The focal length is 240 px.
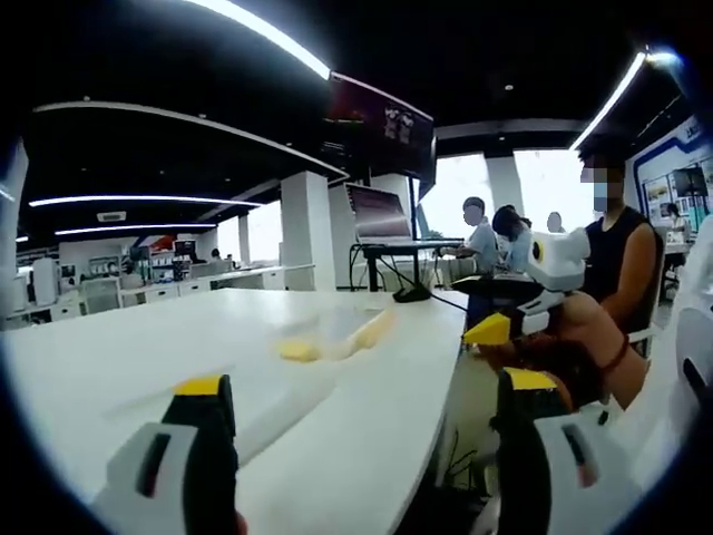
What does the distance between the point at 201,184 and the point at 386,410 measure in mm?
4825

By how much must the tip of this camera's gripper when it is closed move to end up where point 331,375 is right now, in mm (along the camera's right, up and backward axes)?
(-30, -65, -107)

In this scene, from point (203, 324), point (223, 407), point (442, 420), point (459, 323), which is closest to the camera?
point (223, 407)

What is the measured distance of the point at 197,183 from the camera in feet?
11.135

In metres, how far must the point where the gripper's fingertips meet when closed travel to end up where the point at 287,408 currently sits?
0.104

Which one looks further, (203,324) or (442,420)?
(203,324)

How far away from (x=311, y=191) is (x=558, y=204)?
4757 mm

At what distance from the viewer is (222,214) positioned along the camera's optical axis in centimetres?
486.2

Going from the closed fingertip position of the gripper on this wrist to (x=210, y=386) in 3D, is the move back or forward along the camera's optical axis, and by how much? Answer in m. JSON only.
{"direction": "back", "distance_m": 0.049}

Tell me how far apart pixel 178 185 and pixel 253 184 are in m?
1.600

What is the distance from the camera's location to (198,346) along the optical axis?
30.3 centimetres

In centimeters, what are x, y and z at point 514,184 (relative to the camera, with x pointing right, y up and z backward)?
(286.6, 155.0, -357.3)

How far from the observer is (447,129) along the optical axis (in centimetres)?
344.0

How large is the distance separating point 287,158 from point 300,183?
1.879 ft

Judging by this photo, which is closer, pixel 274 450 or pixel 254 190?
pixel 274 450

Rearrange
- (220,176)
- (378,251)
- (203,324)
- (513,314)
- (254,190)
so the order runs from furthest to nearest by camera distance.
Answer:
(254,190), (220,176), (378,251), (203,324), (513,314)

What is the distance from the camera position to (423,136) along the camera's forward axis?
0.975 m

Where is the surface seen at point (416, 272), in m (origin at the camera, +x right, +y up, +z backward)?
(0.369, -0.040, -1.585)

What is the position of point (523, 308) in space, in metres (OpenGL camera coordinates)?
(0.162, -0.042, -0.195)

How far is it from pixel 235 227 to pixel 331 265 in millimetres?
2557

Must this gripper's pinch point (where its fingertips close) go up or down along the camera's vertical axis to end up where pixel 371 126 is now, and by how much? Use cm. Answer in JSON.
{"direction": "up", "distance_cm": 59.4}

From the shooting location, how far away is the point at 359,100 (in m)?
0.729

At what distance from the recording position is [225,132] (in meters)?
2.336

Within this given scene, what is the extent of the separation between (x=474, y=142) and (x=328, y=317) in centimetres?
468.6

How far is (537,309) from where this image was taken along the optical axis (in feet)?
0.609

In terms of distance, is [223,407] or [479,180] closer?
[223,407]

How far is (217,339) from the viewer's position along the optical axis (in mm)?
341
